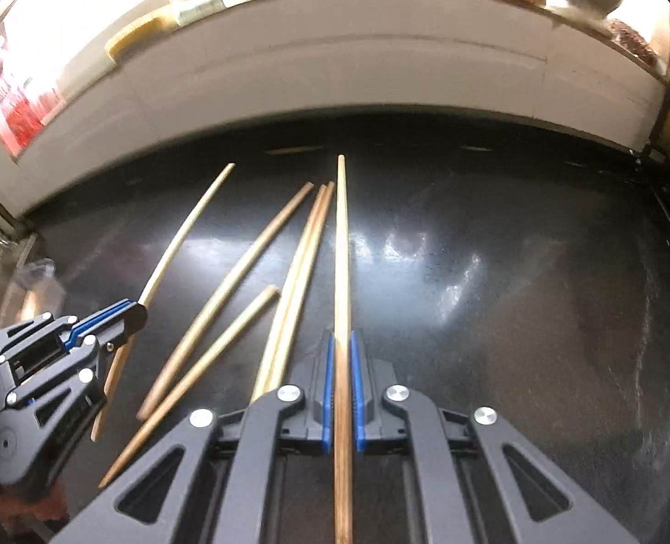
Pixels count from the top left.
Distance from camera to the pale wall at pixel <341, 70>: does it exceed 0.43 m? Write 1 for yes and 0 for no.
0
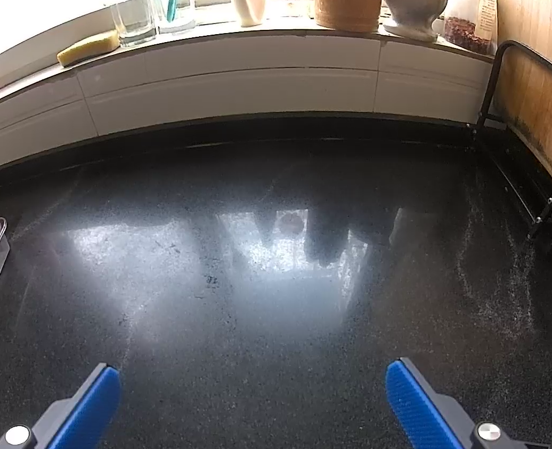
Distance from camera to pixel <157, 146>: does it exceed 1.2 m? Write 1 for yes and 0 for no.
0
